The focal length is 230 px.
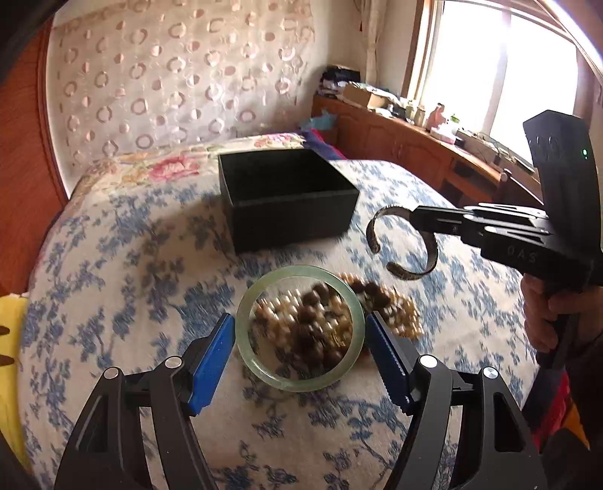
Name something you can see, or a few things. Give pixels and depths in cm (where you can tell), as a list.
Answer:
- open black box [286, 196]
- blue floral cover [132, 264]: 19.2 cm
- pale green jade bangle [300, 332]

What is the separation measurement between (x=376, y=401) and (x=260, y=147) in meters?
1.294

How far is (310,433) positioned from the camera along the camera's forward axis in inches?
4.63

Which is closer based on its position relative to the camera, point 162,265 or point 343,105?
point 162,265

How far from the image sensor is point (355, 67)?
1626 mm

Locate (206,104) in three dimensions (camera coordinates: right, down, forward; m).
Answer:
(-0.797, -1.279, 1.530)

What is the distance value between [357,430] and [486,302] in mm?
216

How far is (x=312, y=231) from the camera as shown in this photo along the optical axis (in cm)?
23.6

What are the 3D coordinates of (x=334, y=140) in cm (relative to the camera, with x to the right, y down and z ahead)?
(29.0, -100.4, 181.2)

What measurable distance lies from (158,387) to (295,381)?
78 mm

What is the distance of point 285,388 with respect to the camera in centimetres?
11.3

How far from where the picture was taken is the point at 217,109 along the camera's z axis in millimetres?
1604

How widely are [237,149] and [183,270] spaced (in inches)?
44.83

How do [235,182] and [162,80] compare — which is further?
[162,80]

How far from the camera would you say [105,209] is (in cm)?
24.9

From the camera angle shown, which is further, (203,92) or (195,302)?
(203,92)

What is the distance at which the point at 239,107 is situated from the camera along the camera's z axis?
1684mm

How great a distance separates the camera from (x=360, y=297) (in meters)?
0.177
